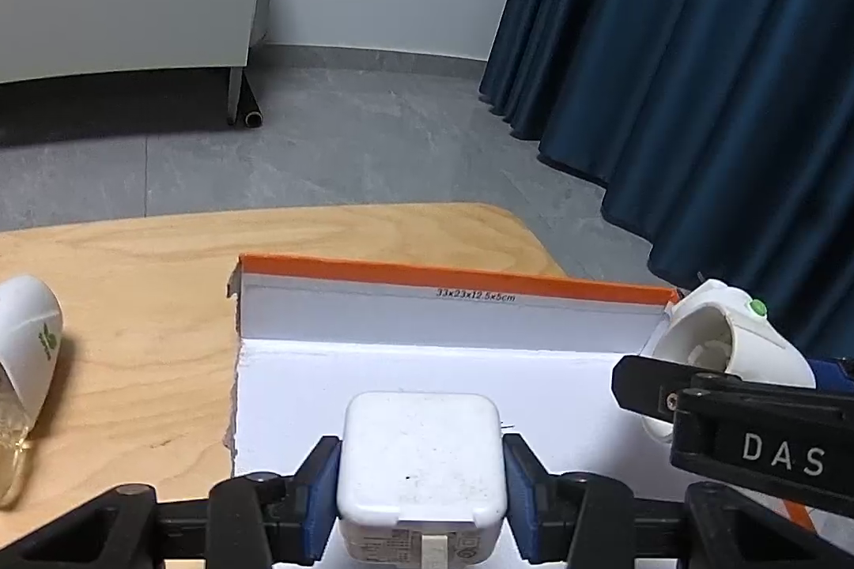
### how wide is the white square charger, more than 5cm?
no

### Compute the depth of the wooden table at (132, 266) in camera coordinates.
28.6cm

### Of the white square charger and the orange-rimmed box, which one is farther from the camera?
the orange-rimmed box

